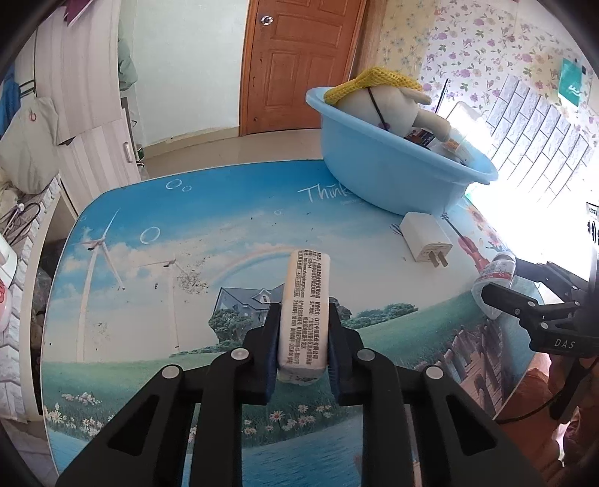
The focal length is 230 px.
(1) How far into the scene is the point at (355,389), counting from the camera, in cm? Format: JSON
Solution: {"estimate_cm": 6.4}
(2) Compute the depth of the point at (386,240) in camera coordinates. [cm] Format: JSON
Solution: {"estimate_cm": 21.0}
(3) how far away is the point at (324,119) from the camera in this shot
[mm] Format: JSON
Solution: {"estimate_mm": 213}
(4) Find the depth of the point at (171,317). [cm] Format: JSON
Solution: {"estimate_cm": 13.4}
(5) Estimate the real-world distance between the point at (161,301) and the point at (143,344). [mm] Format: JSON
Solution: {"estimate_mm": 35}
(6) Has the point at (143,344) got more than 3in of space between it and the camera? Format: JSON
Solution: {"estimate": true}
